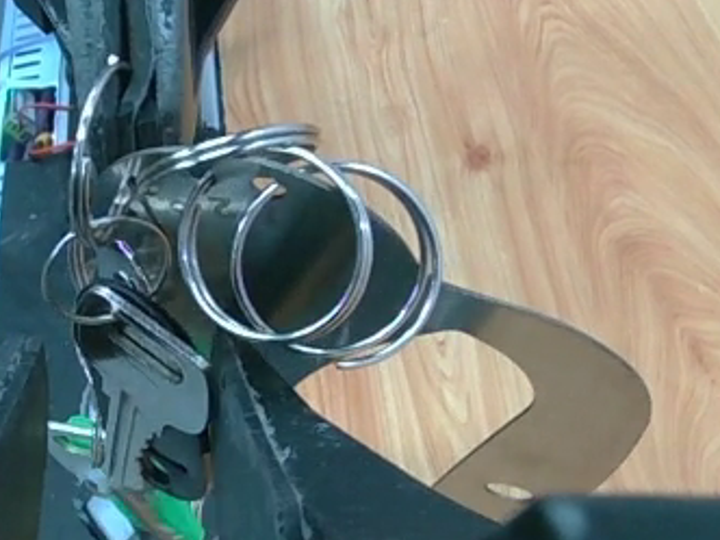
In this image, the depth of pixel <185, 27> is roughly 11.3 cm.
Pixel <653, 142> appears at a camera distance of 45.1 cm.
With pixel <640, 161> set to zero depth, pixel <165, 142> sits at -33.3 cm.
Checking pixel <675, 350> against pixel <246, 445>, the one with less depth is pixel <246, 445>.
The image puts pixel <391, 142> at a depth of 46.5 cm.
